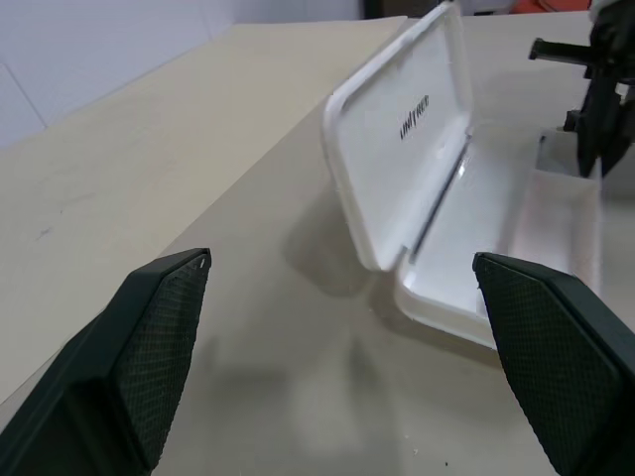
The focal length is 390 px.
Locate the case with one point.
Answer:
(417, 169)

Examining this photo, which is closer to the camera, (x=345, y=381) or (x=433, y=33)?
(x=345, y=381)

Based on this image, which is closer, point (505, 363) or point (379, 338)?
point (505, 363)

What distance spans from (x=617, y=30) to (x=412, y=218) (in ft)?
0.554

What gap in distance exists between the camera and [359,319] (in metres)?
0.221

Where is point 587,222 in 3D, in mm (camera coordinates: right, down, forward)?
(170, -11, 244)

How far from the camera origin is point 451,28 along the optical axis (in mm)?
288

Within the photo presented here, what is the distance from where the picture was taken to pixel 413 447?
0.165 meters

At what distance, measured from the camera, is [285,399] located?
193mm

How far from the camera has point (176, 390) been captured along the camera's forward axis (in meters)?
0.078

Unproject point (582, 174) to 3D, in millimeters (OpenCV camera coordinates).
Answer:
(188, -47, 273)

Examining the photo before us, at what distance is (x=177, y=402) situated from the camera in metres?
0.079

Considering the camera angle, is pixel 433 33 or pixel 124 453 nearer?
pixel 124 453

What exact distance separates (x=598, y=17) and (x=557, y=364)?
27.6cm

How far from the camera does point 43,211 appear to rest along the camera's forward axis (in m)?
0.406

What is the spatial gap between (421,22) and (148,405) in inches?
10.09

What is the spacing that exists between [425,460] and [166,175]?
1.207ft

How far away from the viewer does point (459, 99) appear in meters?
0.318
